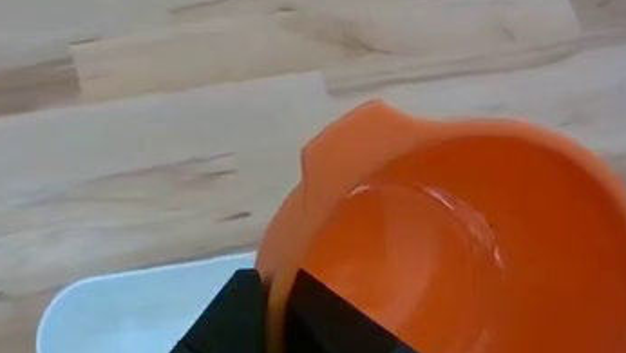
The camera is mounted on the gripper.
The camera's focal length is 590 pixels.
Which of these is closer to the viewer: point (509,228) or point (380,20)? point (509,228)
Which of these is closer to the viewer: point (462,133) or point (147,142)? point (462,133)
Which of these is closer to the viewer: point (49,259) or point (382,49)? point (49,259)
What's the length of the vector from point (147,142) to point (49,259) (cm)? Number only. 8.3
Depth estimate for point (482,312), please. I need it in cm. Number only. 14.0
